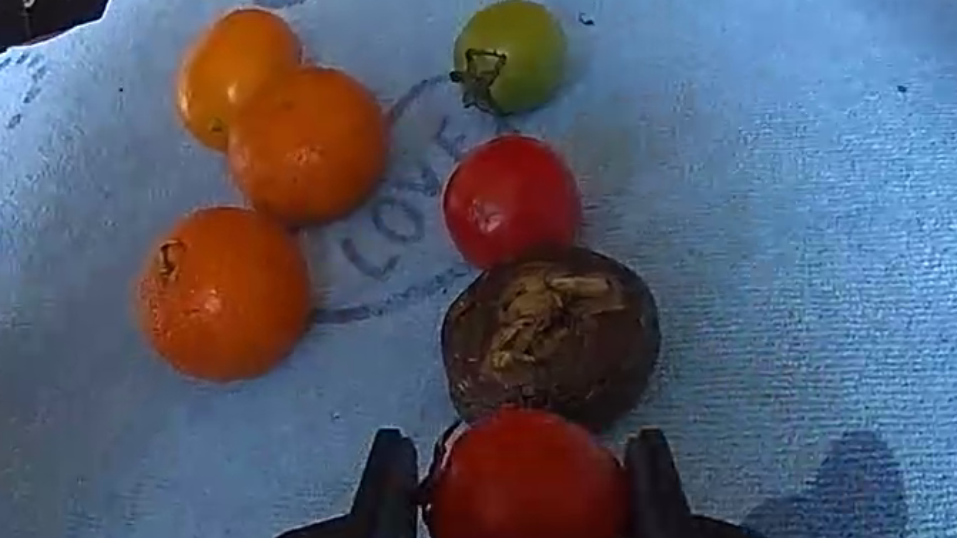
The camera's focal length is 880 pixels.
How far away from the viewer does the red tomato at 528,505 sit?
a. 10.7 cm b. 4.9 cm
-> a. 10.7 cm
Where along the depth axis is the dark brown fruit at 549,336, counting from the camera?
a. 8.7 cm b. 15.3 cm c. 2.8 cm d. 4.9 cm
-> b. 15.3 cm
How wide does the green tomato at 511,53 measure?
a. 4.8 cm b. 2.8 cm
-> b. 2.8 cm
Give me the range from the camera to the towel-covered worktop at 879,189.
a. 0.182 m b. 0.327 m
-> a. 0.182 m
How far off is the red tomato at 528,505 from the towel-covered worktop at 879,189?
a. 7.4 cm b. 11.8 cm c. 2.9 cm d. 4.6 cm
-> b. 11.8 cm
